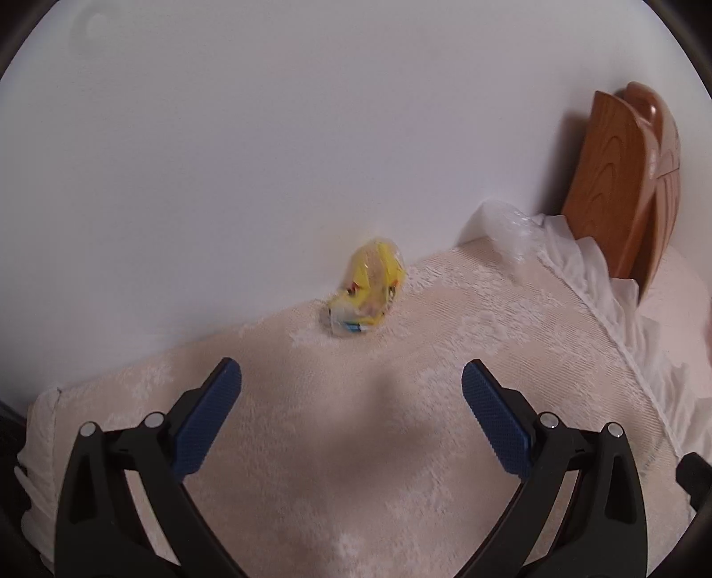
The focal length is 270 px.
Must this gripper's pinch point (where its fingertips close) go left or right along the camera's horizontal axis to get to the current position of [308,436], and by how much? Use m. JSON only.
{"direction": "left", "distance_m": 0.025}

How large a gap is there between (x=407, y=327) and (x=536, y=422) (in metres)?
0.135

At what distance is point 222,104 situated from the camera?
0.104 metres

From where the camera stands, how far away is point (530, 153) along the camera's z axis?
0.652ft

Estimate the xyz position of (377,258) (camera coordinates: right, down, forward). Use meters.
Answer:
(0.018, -0.021, 0.182)

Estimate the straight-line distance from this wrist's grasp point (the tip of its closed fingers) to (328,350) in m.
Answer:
0.060

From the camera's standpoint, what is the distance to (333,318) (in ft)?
0.597

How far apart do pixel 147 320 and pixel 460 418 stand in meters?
0.232

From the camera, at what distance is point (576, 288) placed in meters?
0.201

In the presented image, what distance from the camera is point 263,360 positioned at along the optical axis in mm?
185

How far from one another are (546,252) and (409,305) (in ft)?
0.563

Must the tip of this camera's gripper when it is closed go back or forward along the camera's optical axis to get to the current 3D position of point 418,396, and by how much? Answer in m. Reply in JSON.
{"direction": "forward", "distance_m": 0.031}

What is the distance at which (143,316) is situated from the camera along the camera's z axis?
0.532 feet

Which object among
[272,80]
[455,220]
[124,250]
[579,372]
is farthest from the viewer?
[455,220]

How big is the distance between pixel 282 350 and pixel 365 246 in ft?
0.310

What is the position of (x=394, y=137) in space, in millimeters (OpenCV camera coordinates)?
(28, -97, 153)

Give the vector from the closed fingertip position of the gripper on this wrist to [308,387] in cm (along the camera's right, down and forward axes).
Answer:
(-2.7, 2.9, 4.1)

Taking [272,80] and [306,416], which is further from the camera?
[306,416]

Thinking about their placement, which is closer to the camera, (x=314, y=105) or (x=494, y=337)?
(x=314, y=105)

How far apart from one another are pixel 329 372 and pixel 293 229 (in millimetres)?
97

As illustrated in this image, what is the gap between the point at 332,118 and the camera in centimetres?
13.2

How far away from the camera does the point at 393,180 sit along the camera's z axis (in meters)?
0.175

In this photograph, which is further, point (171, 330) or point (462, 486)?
point (171, 330)

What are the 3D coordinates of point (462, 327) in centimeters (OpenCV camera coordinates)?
(8.3, 2.9, 19.2)

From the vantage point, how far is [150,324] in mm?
169

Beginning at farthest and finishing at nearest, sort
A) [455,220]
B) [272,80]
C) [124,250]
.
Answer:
[455,220] > [124,250] > [272,80]

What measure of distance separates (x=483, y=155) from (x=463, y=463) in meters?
0.224
